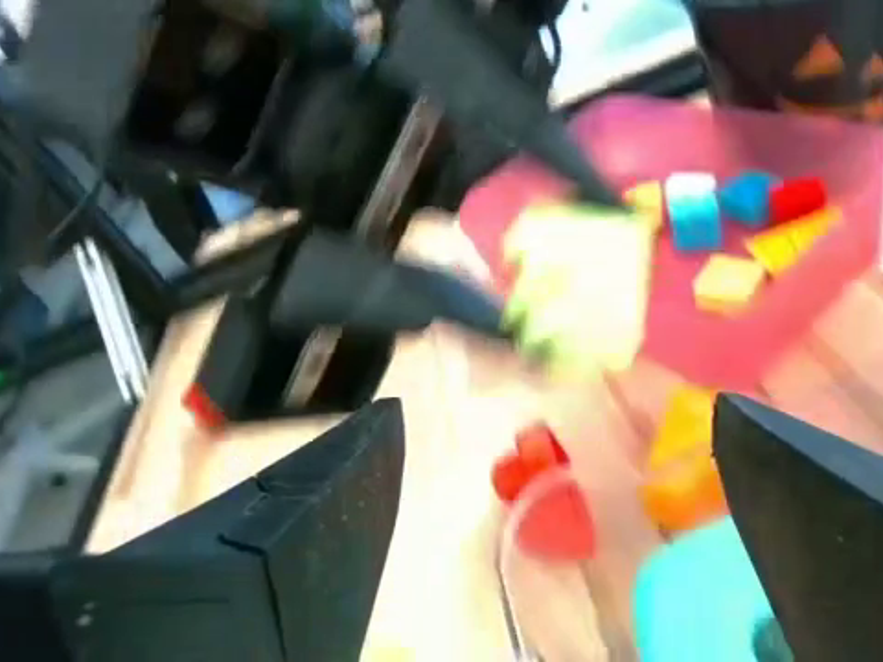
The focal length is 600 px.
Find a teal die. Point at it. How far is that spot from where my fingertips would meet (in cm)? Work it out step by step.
Where the fingertips would meet: pixel (575, 430), depth ≈ 10.9 cm
Teal die: pixel (745, 192), depth ≈ 42.2 cm
Forward = object depth − fingertip depth = 42.2 − 10.9 = 31.3 cm
Right of the fingertips ≈ 15.0 cm
Down from the fingertips ≈ -11.4 cm
Distance = √(forward² + right² + down²) = √(31.3² + 15.0² + (-11.4)²) = 36.5 cm
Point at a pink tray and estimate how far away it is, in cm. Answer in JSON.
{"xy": [648, 138], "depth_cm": 52.6}
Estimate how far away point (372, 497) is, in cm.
8.7
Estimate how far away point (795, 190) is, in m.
0.396
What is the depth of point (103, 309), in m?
0.557
